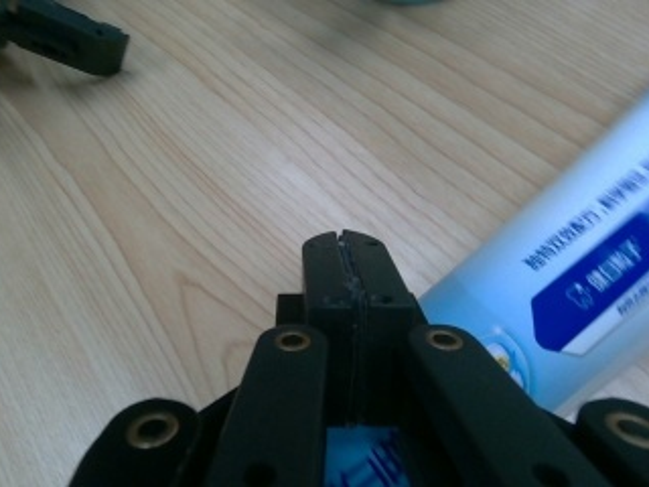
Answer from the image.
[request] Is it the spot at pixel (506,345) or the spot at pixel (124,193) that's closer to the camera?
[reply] the spot at pixel (506,345)
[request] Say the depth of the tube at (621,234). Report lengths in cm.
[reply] around 10.0 cm
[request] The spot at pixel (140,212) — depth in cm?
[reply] around 16.1 cm
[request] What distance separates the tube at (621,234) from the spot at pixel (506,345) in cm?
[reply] around 3.8 cm
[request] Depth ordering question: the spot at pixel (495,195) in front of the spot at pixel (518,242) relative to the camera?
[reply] no
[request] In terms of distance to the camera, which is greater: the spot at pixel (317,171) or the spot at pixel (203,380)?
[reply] the spot at pixel (317,171)
